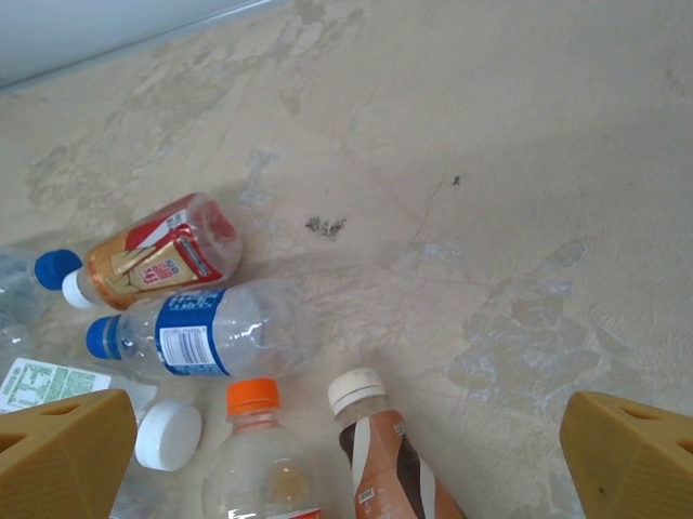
Comparing the surface at (598, 453) and the loose white cap @ (168, 435), the more distant object is the loose white cap @ (168, 435).
The blue-labelled bottle @ (206, 329) is at a depth of 9.7 inches.
Between the loose white cap @ (168, 435) and the surface at (362, 374), the distance is 4.8 inches.
A string stretched from the brown-labelled bottle @ (384, 465) to the surface at (604, 441) would measure 5.8 inches.
Of the surface at (362, 374) and the brown-labelled bottle @ (384, 465), the one nearer the lens is the brown-labelled bottle @ (384, 465).
The camera's distance to the surface at (91, 281) comes out to 11.6 inches.
Measured from the camera, the farther of the surface at (198, 324) and the surface at (180, 158) is the surface at (180, 158).
A string stretched from the blue-labelled bottle @ (206, 329) to the surface at (91, 281) would measure 4.3 inches.
